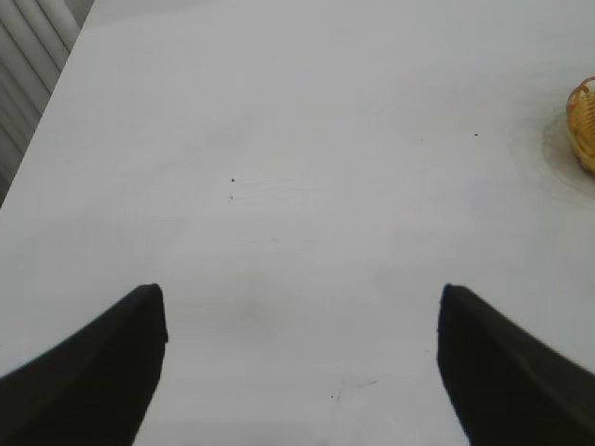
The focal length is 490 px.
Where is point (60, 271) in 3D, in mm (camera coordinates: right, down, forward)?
(-189, 39, 394)

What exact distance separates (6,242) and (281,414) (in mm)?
272

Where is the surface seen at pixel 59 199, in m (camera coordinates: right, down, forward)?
(-0.211, -0.021, 0.435)

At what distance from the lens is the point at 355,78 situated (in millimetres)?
508

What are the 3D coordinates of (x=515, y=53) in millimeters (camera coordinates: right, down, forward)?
(235, -183, 520)

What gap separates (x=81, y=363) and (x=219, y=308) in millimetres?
291

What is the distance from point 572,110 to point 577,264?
5.47 inches

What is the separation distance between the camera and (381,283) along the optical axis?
374 mm

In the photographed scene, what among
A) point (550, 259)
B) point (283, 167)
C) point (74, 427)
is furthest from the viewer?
point (283, 167)

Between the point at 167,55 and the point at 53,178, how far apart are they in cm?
19.1

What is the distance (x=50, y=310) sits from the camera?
376mm

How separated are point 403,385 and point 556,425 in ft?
0.88

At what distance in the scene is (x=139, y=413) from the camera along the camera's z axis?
10.6cm

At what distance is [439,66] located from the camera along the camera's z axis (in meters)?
0.51

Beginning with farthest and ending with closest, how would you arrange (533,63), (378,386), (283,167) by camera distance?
(533,63)
(283,167)
(378,386)

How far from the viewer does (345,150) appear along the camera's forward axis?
0.45m

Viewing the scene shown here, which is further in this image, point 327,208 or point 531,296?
point 327,208

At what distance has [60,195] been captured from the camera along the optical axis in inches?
17.25

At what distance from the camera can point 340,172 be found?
1.436ft

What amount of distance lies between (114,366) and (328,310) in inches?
11.13

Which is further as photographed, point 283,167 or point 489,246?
point 283,167

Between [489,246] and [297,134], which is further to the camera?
[297,134]

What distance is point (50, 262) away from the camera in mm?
399
